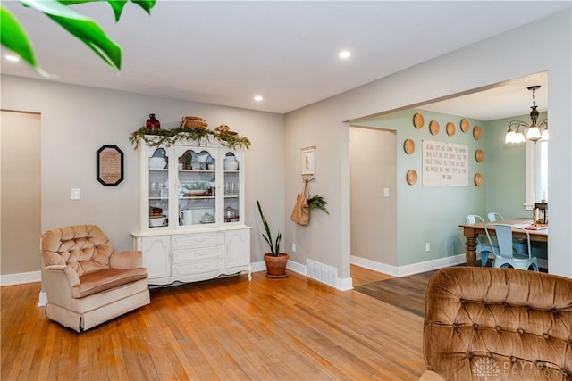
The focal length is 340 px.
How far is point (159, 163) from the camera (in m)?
4.13
